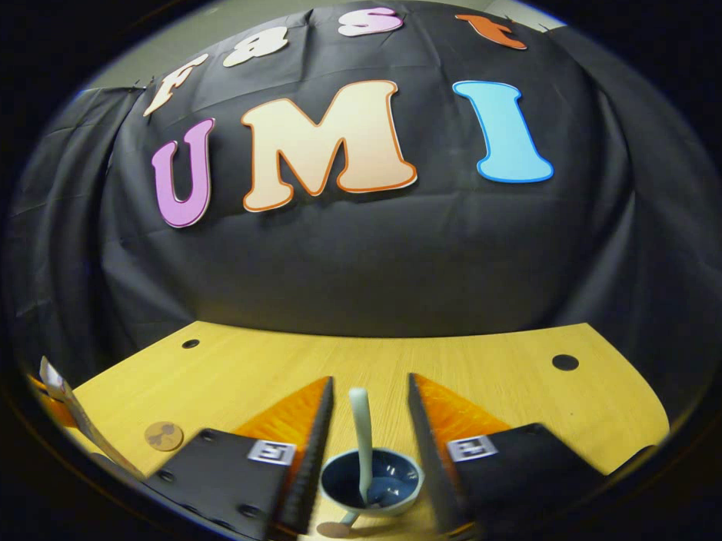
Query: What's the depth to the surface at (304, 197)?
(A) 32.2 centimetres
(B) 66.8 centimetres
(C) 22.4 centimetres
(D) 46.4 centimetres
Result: D
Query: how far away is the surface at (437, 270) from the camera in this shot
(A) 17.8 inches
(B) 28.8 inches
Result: A
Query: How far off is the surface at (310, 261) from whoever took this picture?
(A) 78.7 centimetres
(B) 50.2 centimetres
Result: B
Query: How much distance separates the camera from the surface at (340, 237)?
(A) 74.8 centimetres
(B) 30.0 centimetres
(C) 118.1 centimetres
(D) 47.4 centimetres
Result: D
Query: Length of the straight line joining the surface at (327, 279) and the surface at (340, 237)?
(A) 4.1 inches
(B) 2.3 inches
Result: A
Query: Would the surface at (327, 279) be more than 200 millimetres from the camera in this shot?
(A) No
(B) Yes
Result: B
